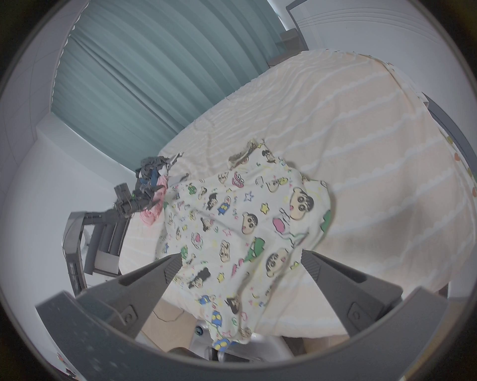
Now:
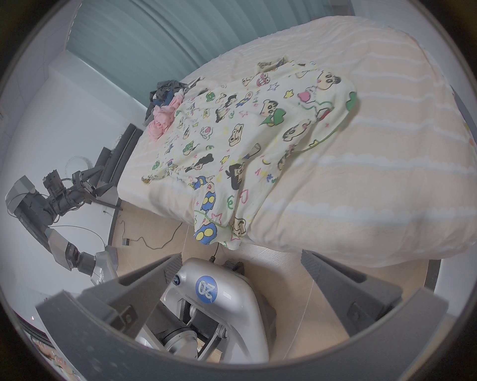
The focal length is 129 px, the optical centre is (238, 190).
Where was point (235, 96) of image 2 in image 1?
[215, 195]
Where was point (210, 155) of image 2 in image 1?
[206, 269]
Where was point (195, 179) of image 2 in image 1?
[199, 296]
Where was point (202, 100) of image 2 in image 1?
[185, 191]
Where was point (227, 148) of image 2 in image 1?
[220, 264]
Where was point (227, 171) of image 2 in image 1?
[226, 301]
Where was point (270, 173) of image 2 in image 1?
[261, 301]
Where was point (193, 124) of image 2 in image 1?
[182, 226]
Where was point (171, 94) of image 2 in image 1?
[155, 172]
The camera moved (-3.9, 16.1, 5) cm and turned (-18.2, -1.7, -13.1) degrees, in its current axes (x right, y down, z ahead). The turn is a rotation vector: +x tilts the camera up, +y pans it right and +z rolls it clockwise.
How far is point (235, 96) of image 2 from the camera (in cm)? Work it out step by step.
Same point in image 1: (215, 195)
Lens distortion: too large to triangulate
Estimated depth: about 34.3 cm
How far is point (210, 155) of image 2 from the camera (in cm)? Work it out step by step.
Same point in image 1: (206, 269)
Lens distortion: too large to triangulate
Estimated depth: about 28.7 cm
